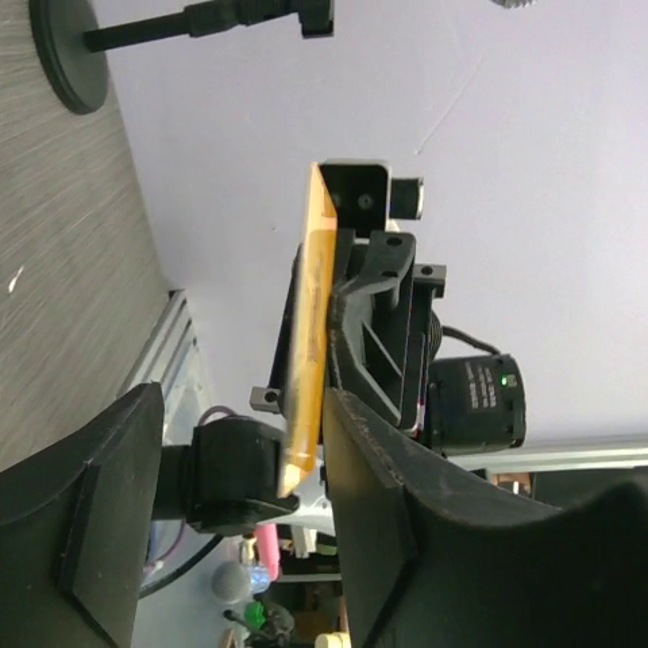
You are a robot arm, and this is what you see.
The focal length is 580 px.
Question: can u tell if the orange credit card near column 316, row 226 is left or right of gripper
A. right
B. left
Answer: A.

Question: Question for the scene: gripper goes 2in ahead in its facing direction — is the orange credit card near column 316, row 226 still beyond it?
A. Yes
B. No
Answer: B.

